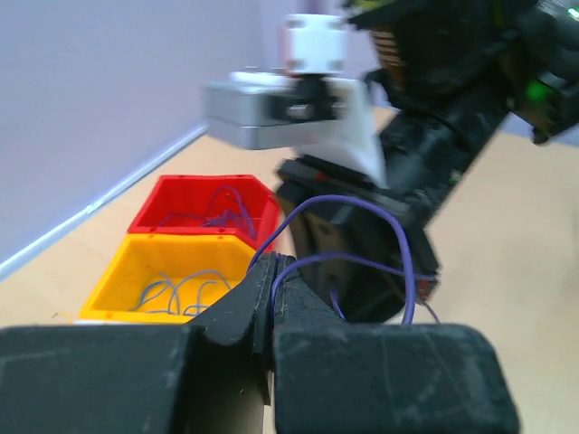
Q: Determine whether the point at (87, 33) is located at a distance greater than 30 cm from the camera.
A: Yes.
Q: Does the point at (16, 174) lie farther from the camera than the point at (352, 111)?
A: Yes.
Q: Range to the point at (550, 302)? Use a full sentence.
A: Looking through the camera, the point at (550, 302) is about 41.9 cm away.
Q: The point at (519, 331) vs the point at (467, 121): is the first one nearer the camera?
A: No.
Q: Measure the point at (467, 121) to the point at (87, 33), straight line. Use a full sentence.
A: As the crow flies, the point at (467, 121) to the point at (87, 33) is 56.0 cm.
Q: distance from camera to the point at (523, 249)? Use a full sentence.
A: The point at (523, 249) sits 48.0 cm from the camera.
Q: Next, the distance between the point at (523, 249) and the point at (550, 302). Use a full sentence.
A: The vector from the point at (523, 249) to the point at (550, 302) has a length of 8.5 cm.
